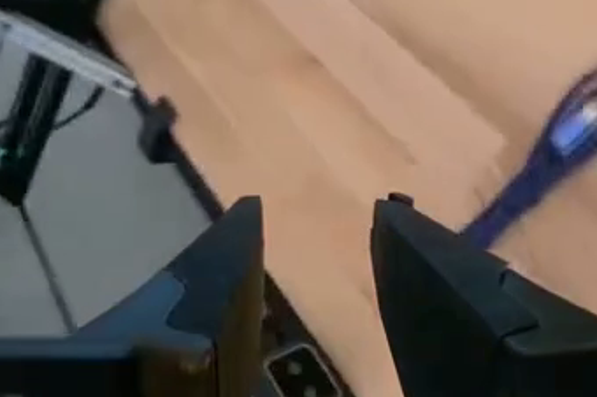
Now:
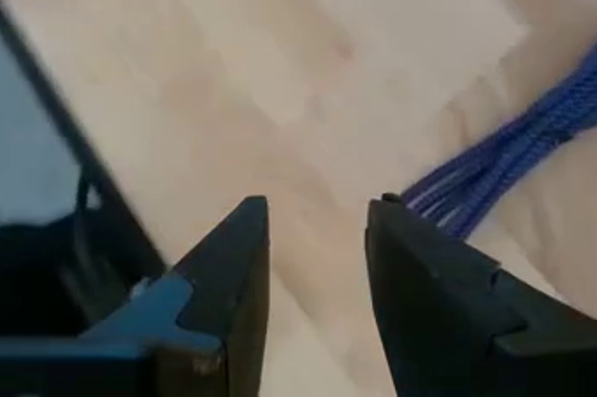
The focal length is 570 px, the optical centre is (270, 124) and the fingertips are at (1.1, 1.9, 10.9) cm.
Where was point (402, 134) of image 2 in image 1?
[448, 206]
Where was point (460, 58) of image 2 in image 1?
[475, 159]
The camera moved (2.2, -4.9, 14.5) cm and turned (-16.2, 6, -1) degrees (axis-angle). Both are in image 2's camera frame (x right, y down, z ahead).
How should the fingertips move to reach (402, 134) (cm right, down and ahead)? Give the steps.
Same point in image 1: (448, 206)
Lens distortion: small
With the camera's turn undone = (448, 206) rotated by (16.2, -6, 1) degrees = (384, 46)
Disparity in y = 46 - 134 = -88 px
Pixels from centre = 46 - 124 = -78 px
Depth = (focal length * move down - pixels from centre * move ahead) / disparity = (570 * (-4.9) - (-78) * 14.5) / (-88) = (-2793 - (-1131)) / (-88) = -1662 / (-88) = 18.9 cm
Right of the camera = (x - centre x) * depth / focal length = (402 - 270) * 18.9 / 570 = 4.4 cm
Down from the camera = (y - centre y) * depth / focal length = (134 - 124) * 18.9 / 570 = 0.3 cm
Offset = (right, down, depth) - fingertips = (4.4, 0.3, 18.9) - (1.1, 1.9, 10.9) = (3.3, -1.6, 8.0) cm
Would closing now pinch that exact spot? no
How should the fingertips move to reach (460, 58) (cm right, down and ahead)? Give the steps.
Same point in image 1: (475, 159)
Lens distortion: small
With the camera's turn undone = (475, 159) rotated by (16.2, -6, 1) degrees = (414, 0)
Disparity in y = 0 - 58 = -58 px
Pixels from centre = 0 - 124 = -124 px
Depth = (focal length * move down - pixels from centre * move ahead) / disparity = (570 * (-4.9) - (-124) * 14.5) / (-58) = (-2793 - (-1798)) / (-58) = -995 / (-58) = 17.2 cm
Right of the camera = (x - centre x) * depth / focal length = (460 - 270) * 17.2 / 570 = 5.7 cm
Down from the camera = (y - centre y) * depth / focal length = (58 - 124) * 17.2 / 570 = -2.0 cm
Offset = (right, down, depth) - fingertips = (5.7, -2.0, 17.2) - (1.1, 1.9, 10.9) = (4.6, -3.9, 6.3) cm
Would closing now pinch that exact spot? no
